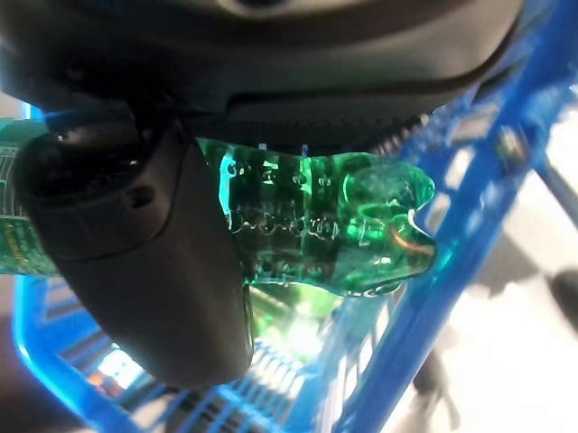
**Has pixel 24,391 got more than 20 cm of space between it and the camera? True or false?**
true

